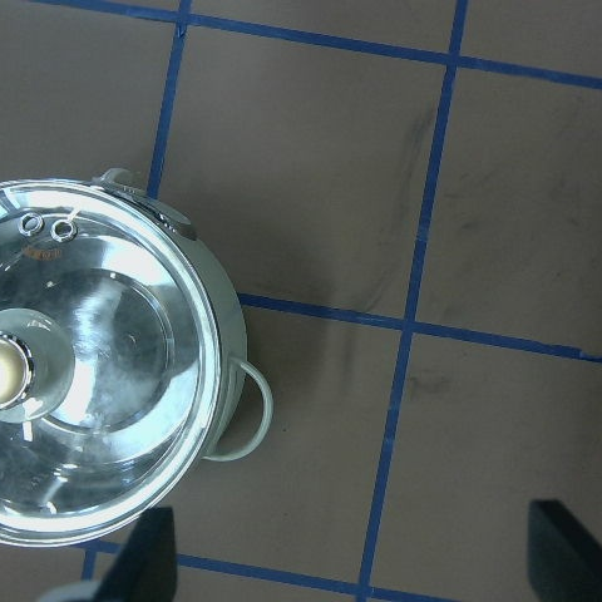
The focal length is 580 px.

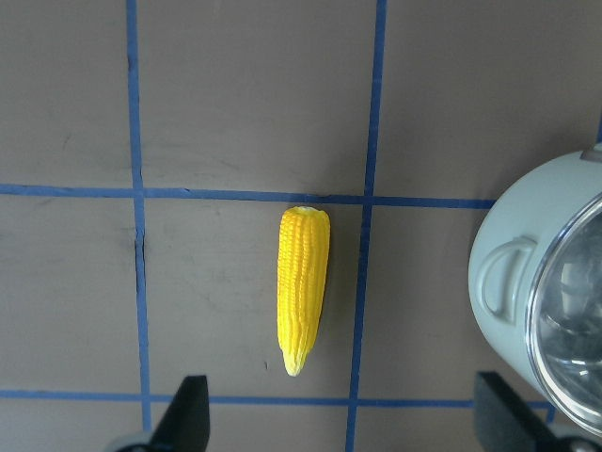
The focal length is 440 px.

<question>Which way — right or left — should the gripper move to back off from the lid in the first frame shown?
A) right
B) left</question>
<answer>A</answer>
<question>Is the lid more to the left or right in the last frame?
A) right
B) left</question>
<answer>A</answer>
